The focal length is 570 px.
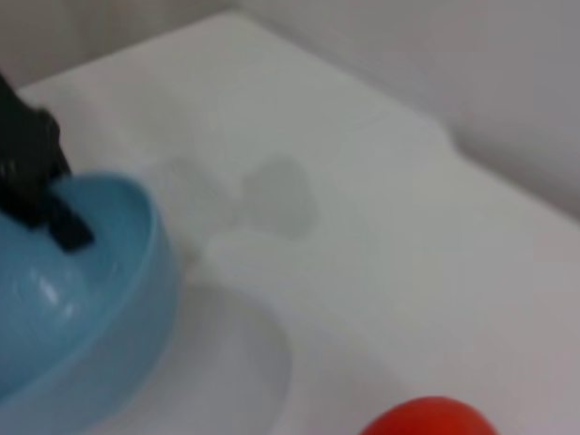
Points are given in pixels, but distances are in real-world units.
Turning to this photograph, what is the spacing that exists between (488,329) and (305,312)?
121 millimetres

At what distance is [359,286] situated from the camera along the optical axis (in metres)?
0.403

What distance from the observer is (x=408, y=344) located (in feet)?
1.210

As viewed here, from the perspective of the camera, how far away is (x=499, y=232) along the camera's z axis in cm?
43.8

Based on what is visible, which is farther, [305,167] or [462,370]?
[305,167]

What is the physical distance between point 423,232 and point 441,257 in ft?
0.088

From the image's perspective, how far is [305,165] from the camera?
49.6 centimetres

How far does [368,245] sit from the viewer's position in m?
0.429

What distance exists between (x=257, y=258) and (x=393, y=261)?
0.101 m

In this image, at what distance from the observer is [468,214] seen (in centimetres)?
45.1

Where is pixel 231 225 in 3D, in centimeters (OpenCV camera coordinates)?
(-4.6, 0.6, 44.9)

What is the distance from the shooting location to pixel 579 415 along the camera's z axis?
33.1cm

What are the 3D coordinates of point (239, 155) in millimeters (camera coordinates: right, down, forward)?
(-46, -56, 513)

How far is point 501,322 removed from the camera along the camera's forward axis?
1.240 ft

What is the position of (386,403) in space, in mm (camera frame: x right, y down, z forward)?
(58, 111, 341)

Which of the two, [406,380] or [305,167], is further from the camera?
[305,167]

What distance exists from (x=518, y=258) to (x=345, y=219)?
13.1 centimetres

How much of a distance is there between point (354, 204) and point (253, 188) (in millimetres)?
87

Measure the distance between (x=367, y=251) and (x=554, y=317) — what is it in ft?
0.436

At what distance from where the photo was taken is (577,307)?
0.385m
